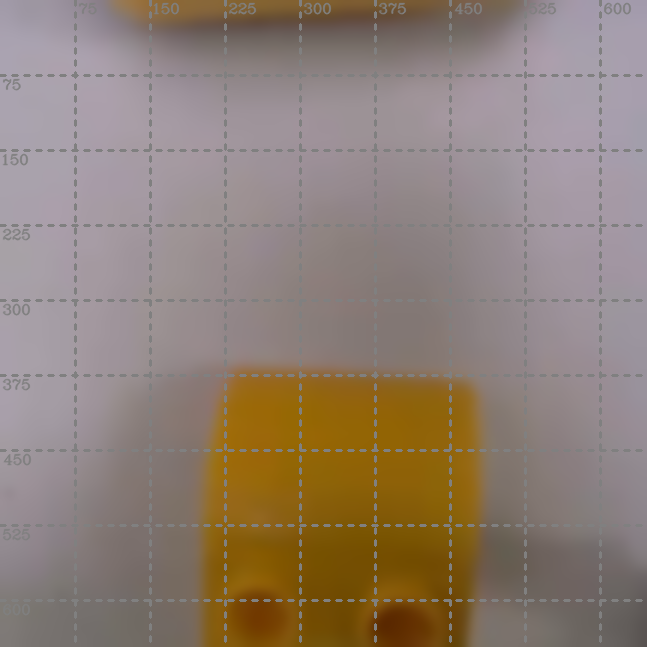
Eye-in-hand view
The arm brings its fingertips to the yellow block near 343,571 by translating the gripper 0.5 cm right, 1.9 cm up and 0.9 cm back.
